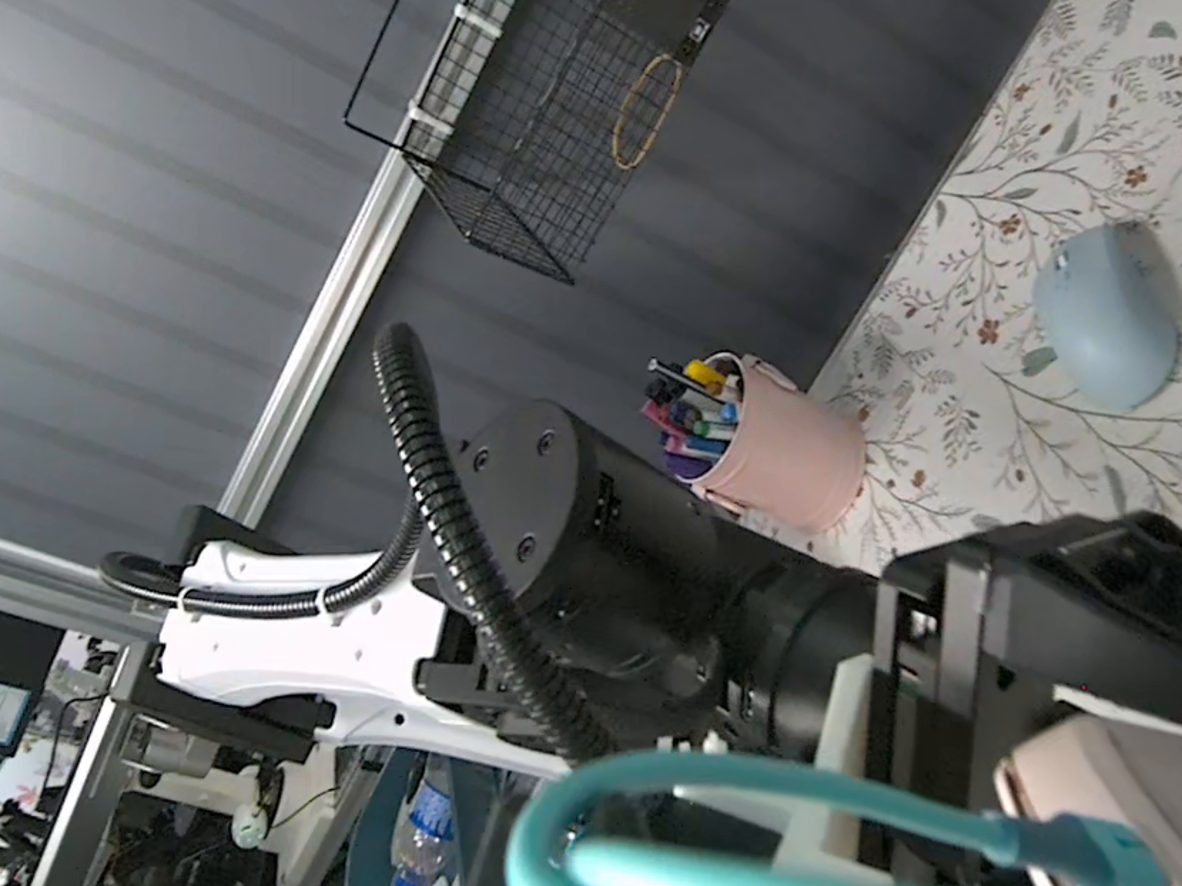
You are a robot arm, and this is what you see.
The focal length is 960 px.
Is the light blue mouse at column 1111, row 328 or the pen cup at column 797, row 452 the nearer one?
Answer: light blue mouse
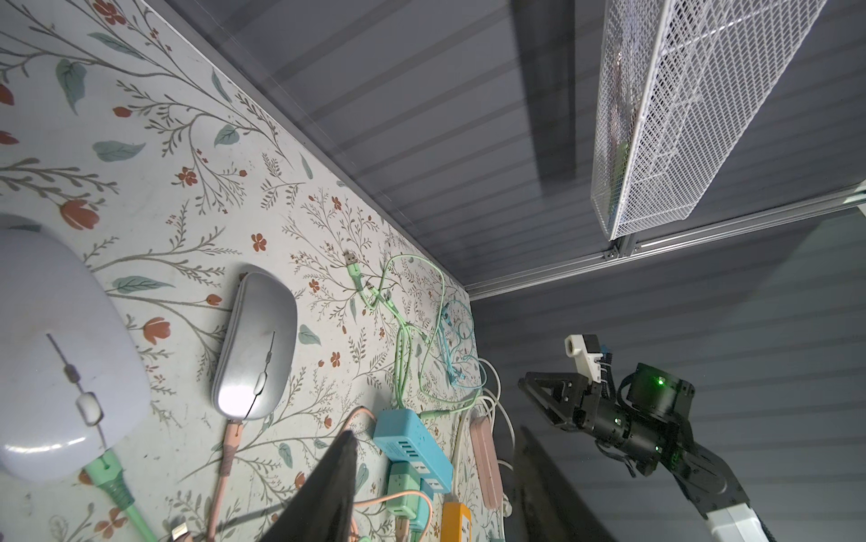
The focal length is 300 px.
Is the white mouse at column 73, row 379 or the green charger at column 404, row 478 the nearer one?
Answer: white mouse
